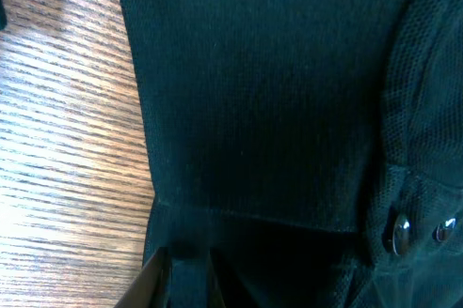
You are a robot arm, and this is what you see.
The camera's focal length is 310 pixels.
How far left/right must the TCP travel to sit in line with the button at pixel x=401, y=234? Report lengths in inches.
Right 2.1 inches.
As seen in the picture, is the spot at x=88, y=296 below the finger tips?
Yes.
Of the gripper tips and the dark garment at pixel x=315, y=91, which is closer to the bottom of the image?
The gripper tips.
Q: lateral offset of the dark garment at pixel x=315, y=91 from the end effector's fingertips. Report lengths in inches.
Right 1.2 inches.
